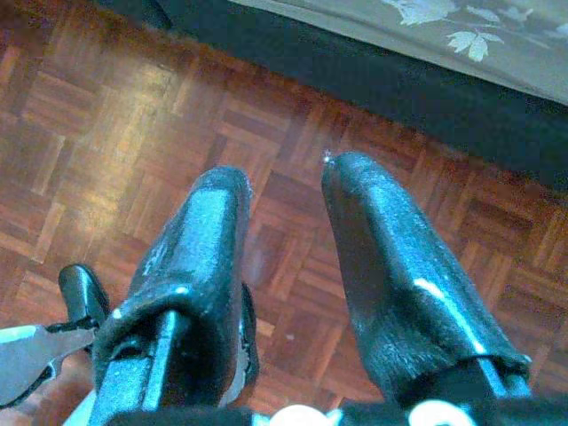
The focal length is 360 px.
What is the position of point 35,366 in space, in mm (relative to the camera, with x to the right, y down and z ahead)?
(-325, 214, 472)

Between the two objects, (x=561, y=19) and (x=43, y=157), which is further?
(x=43, y=157)

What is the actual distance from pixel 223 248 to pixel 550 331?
2.848 feet

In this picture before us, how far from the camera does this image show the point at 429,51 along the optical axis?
1.372 feet

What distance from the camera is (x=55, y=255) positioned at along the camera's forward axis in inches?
28.21

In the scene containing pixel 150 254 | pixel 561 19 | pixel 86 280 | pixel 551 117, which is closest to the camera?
pixel 150 254

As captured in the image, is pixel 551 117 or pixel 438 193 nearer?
pixel 551 117

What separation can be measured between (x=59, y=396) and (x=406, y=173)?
2.718ft

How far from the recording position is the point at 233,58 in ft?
2.290

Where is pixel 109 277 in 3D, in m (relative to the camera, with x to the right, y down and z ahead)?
(-0.341, 0.144, 0.710)

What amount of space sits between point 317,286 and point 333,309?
0.056 metres

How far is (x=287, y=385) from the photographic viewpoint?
705mm

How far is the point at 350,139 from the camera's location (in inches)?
27.47

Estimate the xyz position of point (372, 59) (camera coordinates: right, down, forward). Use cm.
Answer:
(12.2, -19.3, 47.4)

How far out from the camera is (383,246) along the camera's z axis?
0.062 metres

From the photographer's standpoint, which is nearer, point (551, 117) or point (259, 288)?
point (551, 117)

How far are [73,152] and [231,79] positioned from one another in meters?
0.348

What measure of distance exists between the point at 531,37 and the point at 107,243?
73.3 cm

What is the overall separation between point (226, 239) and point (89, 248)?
0.754 meters

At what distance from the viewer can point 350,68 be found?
0.523 meters

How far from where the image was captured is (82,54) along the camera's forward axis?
71.1cm

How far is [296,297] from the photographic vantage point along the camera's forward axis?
70.7 cm

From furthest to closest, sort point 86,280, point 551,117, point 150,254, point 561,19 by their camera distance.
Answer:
point 86,280 > point 551,117 > point 561,19 > point 150,254
